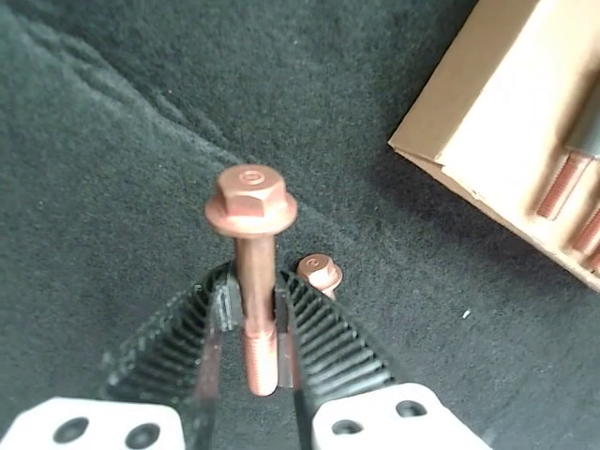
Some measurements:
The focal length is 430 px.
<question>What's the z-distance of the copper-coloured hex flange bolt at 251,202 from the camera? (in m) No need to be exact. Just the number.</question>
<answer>0.10</answer>
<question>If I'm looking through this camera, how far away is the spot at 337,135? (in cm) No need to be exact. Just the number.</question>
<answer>16</answer>
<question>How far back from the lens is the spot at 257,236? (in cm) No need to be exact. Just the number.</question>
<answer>10</answer>
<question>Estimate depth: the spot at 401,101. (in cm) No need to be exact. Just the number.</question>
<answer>16</answer>
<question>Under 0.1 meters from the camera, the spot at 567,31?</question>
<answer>No.</answer>
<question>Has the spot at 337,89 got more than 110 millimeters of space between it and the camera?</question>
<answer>Yes.</answer>
